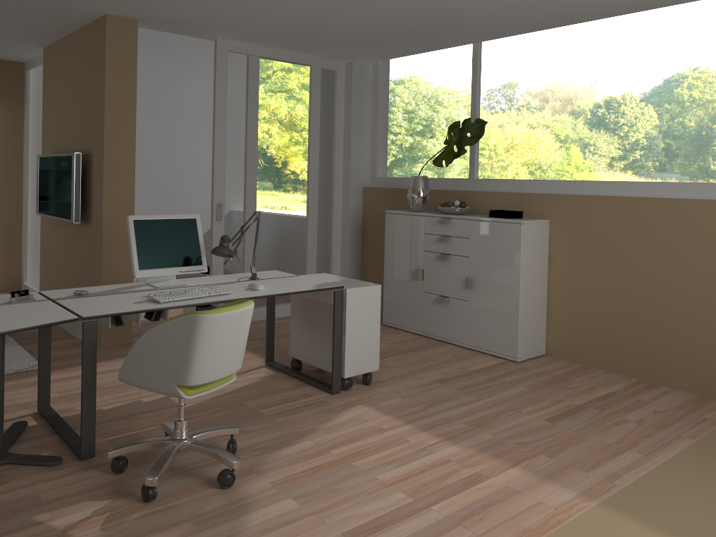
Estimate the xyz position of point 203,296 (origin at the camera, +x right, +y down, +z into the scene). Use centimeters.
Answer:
(-86, 15, 350)

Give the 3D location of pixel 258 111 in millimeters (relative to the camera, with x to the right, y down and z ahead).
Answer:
(-947, -1492, 5791)

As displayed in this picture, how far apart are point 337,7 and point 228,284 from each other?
212 cm

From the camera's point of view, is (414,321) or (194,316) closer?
(194,316)

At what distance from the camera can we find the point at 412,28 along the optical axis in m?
4.88

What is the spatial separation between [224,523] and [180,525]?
169 millimetres

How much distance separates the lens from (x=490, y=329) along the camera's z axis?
5049mm

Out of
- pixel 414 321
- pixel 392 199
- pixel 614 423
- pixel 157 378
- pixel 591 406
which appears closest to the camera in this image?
pixel 157 378

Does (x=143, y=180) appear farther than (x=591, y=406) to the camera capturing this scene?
Yes

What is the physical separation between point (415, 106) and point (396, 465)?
3.95 metres

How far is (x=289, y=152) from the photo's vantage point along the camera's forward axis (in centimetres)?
608

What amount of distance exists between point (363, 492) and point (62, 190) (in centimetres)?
386

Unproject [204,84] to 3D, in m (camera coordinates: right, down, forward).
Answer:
(-2.11, -2.53, 8.30)

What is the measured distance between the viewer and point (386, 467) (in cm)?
311

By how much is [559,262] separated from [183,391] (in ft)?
10.7

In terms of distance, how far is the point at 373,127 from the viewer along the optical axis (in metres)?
6.58

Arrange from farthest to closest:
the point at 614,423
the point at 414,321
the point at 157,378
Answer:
1. the point at 414,321
2. the point at 614,423
3. the point at 157,378

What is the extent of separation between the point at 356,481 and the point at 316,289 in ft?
4.13

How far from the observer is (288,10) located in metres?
4.44

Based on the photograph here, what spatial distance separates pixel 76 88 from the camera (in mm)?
5266

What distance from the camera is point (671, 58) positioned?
4.23 meters

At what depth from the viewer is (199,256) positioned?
3.96m
